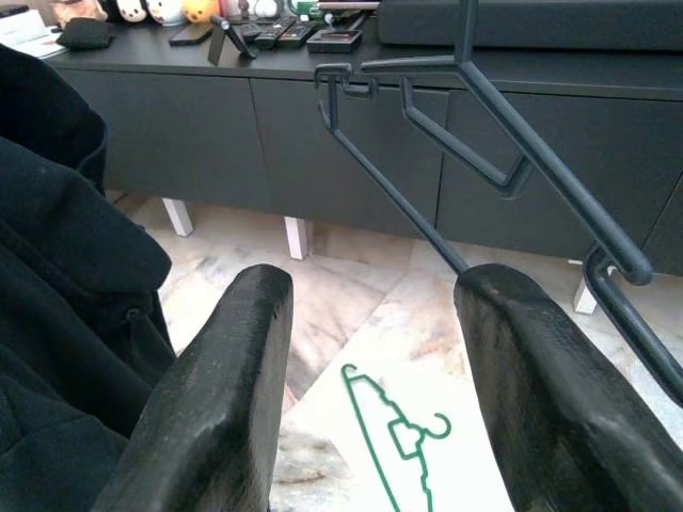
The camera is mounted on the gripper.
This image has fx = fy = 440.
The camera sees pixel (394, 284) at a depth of 109.2 cm.
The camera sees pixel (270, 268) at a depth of 9.8 cm.
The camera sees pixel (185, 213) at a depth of 123.6 cm.
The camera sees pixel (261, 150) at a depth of 89.0 cm.
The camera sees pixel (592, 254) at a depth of 11.8 cm.
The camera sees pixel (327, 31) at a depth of 88.3 cm.
